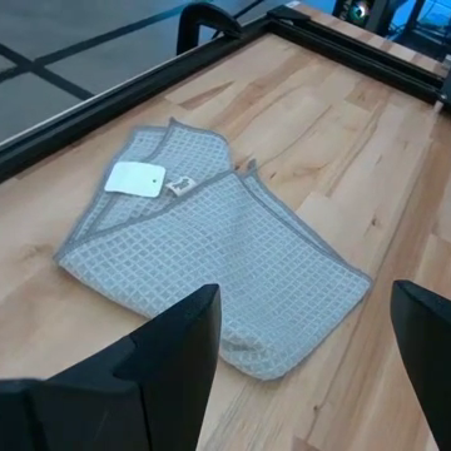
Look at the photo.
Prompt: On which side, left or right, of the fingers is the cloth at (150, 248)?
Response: left

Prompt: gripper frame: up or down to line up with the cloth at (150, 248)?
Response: down

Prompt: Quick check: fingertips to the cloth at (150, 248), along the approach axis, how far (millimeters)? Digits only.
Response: 193

